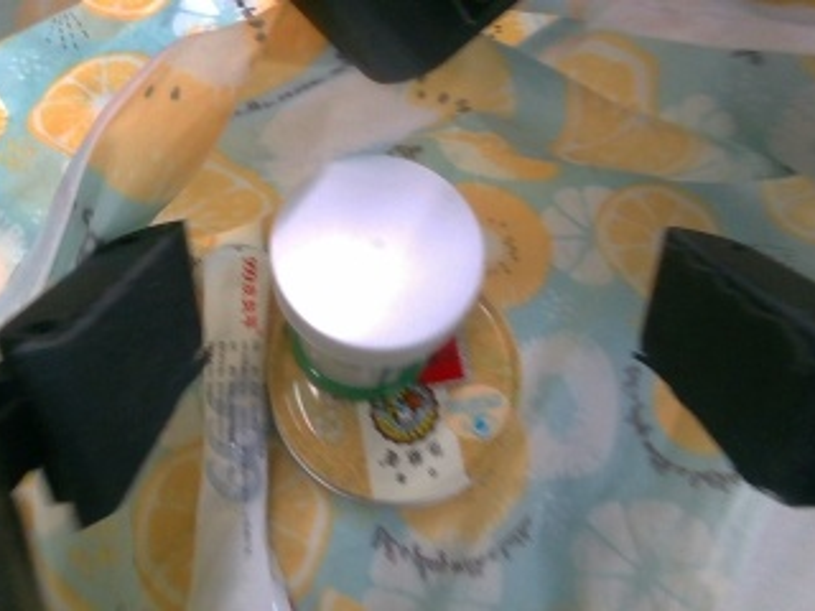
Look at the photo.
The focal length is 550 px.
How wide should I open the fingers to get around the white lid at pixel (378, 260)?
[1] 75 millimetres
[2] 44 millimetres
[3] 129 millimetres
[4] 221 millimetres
2
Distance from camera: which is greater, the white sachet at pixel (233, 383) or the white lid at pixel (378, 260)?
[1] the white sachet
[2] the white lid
1
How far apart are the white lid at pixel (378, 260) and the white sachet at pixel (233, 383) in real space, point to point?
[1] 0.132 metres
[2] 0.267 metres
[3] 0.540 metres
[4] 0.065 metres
4
